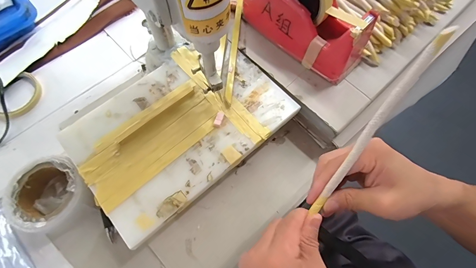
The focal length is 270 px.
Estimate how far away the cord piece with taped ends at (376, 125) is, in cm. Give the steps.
Endpoints: (450, 27), (309, 213)
Physical size ≈ 21.4 cm
Size in the image = √((450 - 309)² + (213 - 27)²) = 233 px
Depth = focal length × physical size / size in the image = 270 × 21.4 / 233 = 24.8 cm
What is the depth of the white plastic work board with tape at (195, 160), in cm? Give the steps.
Endpoints: (104, 213), (269, 80)
Physical size ≈ 30.6 cm
Size in the image = √((269 - 104)² + (213 - 80)²) = 212 px
Depth = focal length × physical size / size in the image = 270 × 30.6 / 212 = 39.0 cm
